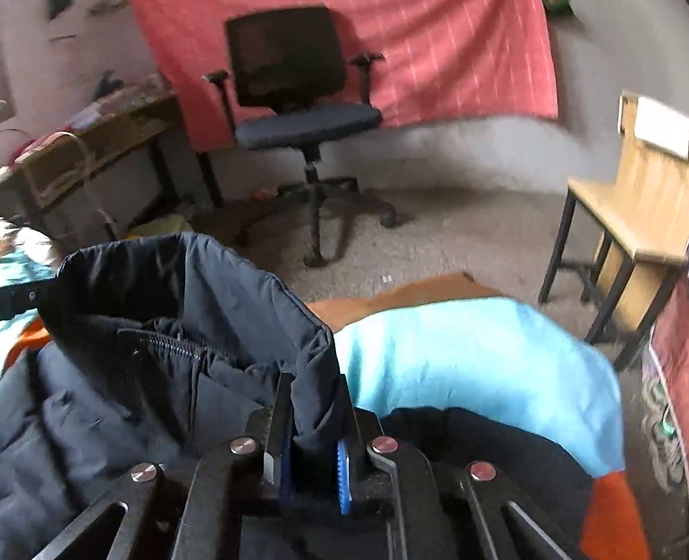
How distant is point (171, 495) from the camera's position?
56mm

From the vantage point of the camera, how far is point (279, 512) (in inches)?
2.34

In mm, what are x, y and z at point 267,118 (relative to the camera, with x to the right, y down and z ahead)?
(-269, -603, 1060)

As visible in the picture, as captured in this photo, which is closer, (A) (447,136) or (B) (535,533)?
(B) (535,533)

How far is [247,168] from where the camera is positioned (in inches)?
61.31

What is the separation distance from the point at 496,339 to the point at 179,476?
24.3 centimetres

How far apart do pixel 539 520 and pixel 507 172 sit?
1.79 metres

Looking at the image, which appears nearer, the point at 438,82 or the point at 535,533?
the point at 535,533

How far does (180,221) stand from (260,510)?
0.94 m

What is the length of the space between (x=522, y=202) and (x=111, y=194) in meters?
2.02

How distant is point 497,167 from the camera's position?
1486 millimetres

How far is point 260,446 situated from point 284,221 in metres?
1.42

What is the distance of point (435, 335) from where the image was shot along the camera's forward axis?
0.25 metres

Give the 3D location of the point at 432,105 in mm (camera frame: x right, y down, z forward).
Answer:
(427, -814, 1307)

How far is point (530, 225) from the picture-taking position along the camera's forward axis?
1299 millimetres

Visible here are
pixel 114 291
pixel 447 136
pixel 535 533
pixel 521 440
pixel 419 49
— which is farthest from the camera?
pixel 447 136

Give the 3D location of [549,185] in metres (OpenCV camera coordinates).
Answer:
(1.167, -0.542, 1.493)

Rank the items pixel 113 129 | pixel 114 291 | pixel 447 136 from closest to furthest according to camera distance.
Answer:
pixel 114 291 < pixel 113 129 < pixel 447 136

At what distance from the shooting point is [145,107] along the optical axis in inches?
37.77

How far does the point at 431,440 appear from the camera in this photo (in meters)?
0.18

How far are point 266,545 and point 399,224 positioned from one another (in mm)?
1315

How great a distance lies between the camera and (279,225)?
141.0 centimetres
